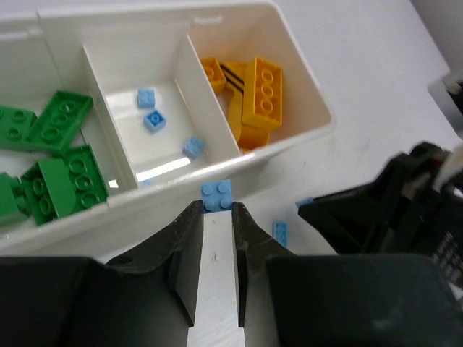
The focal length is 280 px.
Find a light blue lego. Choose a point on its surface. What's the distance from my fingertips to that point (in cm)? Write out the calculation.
Where the fingertips would meet: pixel (221, 208), depth ≈ 14.9 cm
Light blue lego: pixel (217, 196), depth ≈ 14.8 cm
Ahead = object depth − fingertip depth = 14.8 − 14.9 = -0.1 cm
Right of the fingertips ≈ -0.2 cm
Down from the fingertips ≈ -0.6 cm
Distance = √(ahead² + right² + down²) = √((-0.1)² + (-0.2)² + (-0.6)²) = 0.6 cm
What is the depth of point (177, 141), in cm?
28.8
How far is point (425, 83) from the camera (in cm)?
48.5
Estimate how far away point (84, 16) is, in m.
0.196
